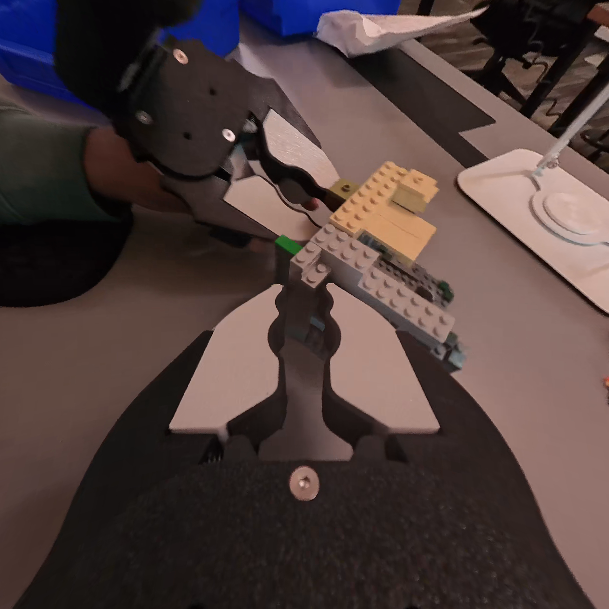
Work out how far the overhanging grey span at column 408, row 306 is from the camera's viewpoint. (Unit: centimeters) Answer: roughly 12.2 cm
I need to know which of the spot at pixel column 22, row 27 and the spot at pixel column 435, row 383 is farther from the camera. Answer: the spot at pixel column 22, row 27
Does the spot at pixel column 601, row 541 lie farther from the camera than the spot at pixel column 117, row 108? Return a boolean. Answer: true
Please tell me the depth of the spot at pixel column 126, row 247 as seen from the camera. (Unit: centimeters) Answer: roughly 22.5 cm
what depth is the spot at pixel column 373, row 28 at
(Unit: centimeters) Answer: roughly 34.8 cm
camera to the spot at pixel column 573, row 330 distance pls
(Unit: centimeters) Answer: roughly 22.9 cm
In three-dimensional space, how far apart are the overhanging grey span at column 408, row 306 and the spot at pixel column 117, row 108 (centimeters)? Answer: roughly 17.5 cm
